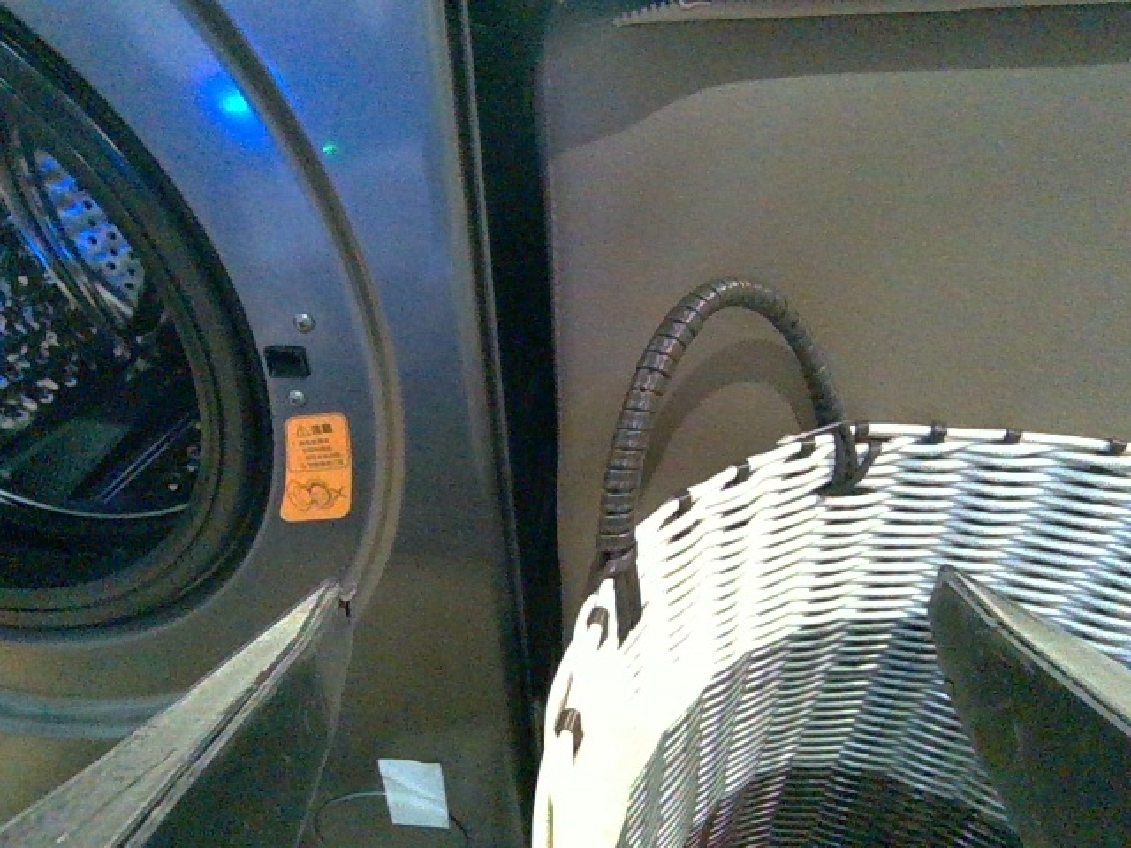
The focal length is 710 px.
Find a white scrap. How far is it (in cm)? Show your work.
Location: (416, 792)
Endpoints: (384, 793), (446, 793)
Apparent size = 446 - 384 = 62 px
Physical size ≈ 4.1 cm
Depth = focal length × physical size / apparent size = 710 × 4.1 / 62 = 47.0 cm
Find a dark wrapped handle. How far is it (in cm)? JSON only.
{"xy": [652, 368], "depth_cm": 23.0}
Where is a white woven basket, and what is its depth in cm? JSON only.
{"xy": [778, 619], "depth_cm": 34.8}
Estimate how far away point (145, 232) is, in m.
0.287
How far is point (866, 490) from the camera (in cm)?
32.2
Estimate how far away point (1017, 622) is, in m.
0.084
